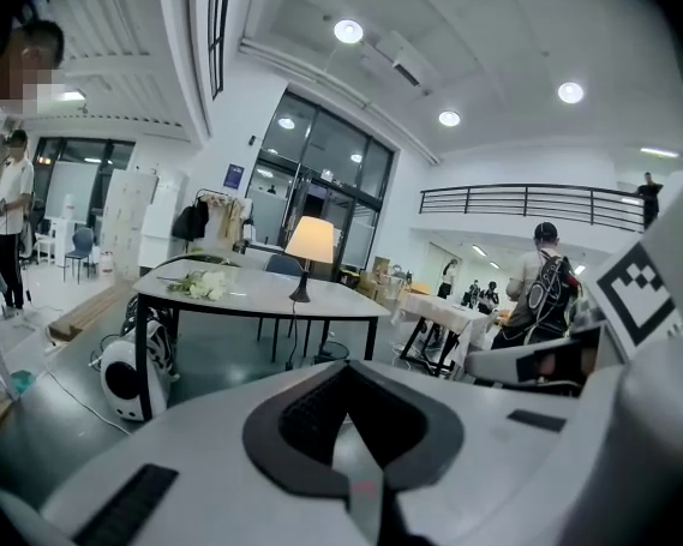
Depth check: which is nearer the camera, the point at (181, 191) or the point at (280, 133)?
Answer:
the point at (181, 191)
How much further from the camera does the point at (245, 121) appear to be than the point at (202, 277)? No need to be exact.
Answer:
2.2 m
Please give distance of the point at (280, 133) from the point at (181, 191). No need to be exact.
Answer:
2.4 m
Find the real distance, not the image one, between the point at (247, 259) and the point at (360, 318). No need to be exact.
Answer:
2.4 m
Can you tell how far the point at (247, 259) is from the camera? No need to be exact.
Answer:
2.6 m
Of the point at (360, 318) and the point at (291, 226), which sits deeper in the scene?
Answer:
the point at (291, 226)
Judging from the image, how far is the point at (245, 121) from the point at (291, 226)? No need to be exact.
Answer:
2.4 m
